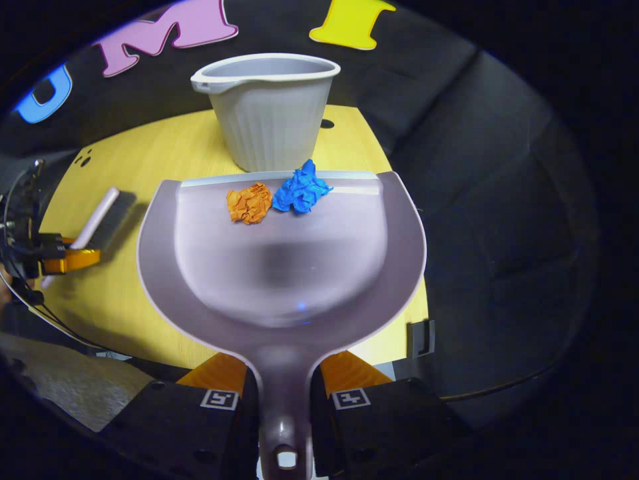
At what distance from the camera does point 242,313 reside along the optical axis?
150 mm

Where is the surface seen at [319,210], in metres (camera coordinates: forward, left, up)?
(0.184, -0.001, 0.029)

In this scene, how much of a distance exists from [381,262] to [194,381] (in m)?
0.165

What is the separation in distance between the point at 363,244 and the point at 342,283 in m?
0.042

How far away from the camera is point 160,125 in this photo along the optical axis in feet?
1.121

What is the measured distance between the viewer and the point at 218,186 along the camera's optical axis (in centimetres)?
17.3

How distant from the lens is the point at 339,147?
0.381m

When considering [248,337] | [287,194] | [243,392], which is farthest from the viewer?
[287,194]

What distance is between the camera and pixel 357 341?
0.112 m

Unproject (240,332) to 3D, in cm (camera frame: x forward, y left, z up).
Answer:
(12.9, 5.3, -7.4)

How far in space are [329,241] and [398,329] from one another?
209 millimetres

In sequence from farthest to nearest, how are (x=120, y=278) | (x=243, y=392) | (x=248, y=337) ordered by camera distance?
(x=120, y=278)
(x=248, y=337)
(x=243, y=392)

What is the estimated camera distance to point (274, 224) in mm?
177

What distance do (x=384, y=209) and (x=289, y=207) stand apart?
0.088m

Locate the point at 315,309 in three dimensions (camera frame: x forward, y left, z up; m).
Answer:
(0.159, 0.002, -0.062)

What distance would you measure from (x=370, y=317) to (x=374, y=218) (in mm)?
99

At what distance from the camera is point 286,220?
0.587 feet

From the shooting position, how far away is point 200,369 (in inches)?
3.12

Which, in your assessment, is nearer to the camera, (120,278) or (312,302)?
(312,302)

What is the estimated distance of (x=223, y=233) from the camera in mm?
171

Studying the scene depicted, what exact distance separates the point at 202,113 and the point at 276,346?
550 millimetres

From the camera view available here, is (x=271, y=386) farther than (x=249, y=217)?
No

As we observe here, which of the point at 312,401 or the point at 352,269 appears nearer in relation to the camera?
the point at 312,401
